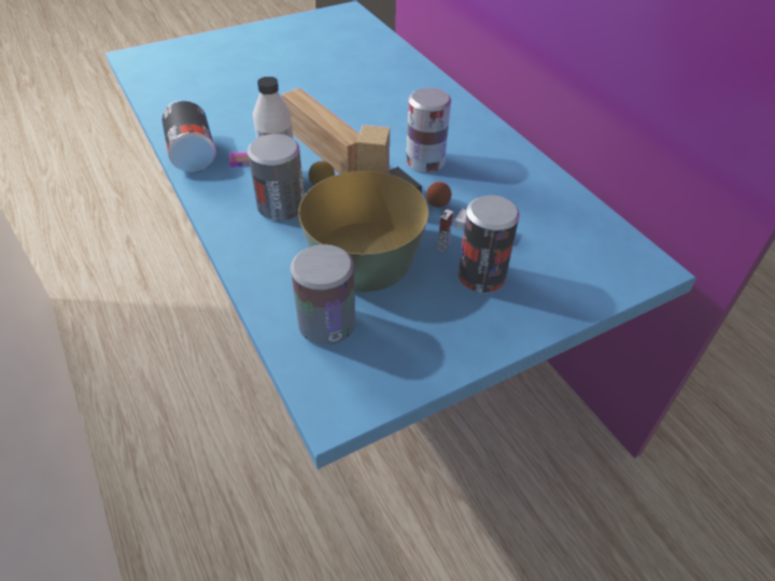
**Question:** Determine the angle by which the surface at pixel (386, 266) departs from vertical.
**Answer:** 12 deg.

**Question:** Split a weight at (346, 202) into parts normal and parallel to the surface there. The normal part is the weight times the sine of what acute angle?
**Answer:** 13 deg.

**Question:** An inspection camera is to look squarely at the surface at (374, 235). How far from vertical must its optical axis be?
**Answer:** 0 deg.

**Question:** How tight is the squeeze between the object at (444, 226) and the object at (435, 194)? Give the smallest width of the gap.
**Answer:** 6.6 cm.

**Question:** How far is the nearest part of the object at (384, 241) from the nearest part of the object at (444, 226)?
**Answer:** 2.5 cm.

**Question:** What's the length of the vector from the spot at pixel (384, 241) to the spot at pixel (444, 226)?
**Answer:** 9.2 cm.

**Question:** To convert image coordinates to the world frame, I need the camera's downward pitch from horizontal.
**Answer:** 47 deg.

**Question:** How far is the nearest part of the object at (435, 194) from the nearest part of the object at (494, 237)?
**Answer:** 11.5 cm.

